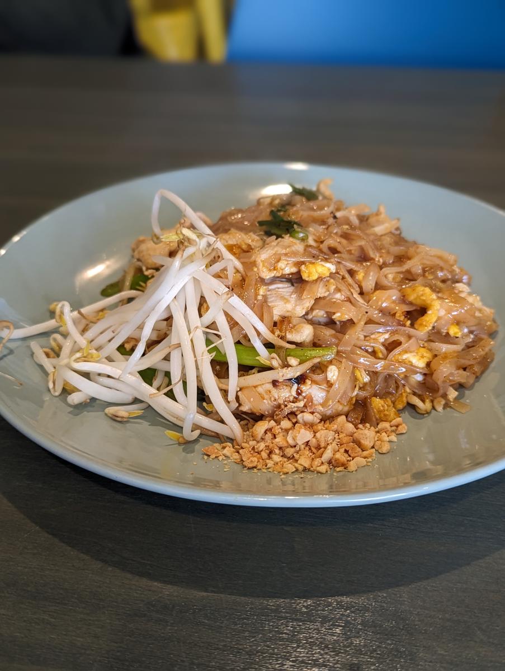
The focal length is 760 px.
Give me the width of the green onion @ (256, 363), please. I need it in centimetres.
1.1cm

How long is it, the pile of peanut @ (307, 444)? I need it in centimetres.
8.5cm

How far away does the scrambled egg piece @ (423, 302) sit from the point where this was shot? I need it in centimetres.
35.7cm

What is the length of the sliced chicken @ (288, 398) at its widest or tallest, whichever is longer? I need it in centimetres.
5.0cm

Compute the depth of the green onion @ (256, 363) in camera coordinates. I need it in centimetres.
33.9cm

